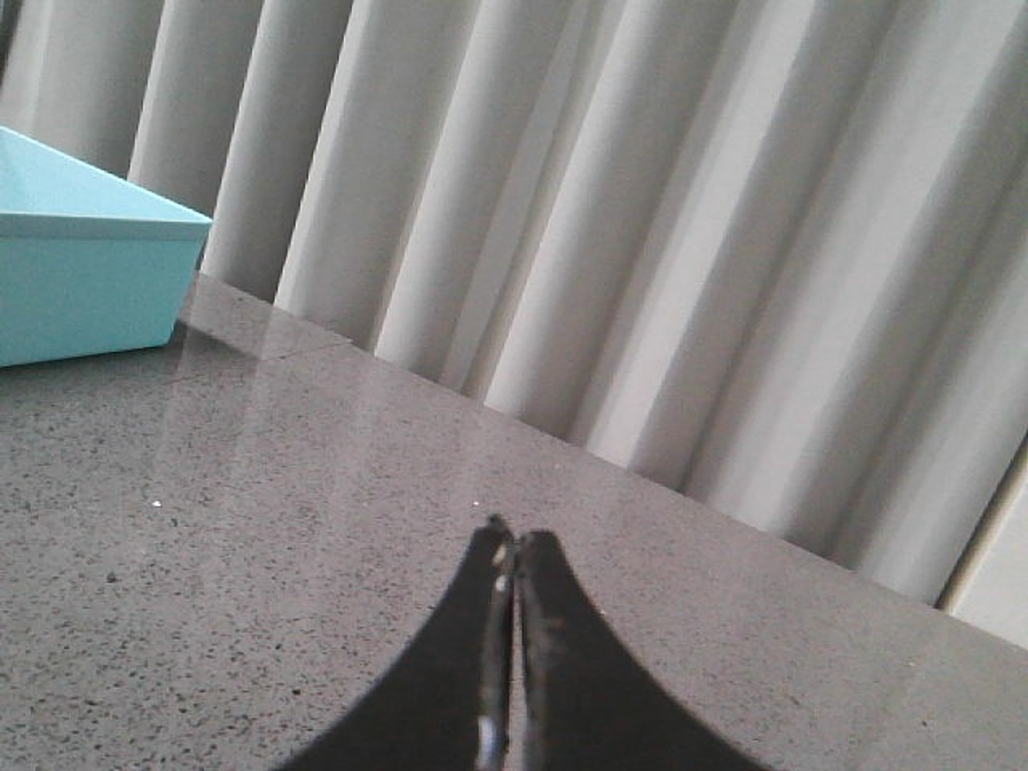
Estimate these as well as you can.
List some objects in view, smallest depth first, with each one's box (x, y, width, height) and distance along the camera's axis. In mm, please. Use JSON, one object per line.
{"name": "light blue box", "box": [0, 127, 210, 239], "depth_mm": 499}
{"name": "white curtain", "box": [0, 0, 1028, 602], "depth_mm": 655}

